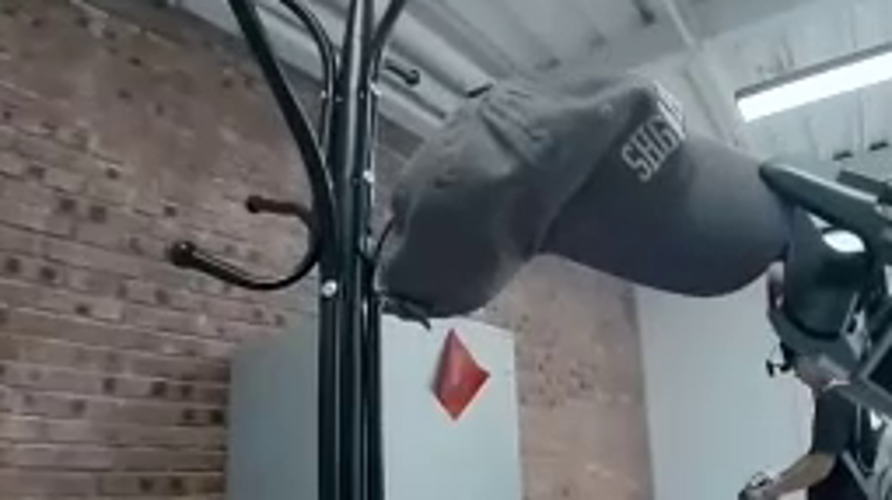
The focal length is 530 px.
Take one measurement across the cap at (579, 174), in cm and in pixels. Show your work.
True size ~ 11.1 cm
Edge pixels: (573, 80), (586, 262)
Size in pixels = sqrt((586 - 573)**2 + (262 - 80)**2) = 182 px
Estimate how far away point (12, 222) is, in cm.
96.9
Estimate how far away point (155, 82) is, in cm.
129.5
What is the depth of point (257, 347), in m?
1.20
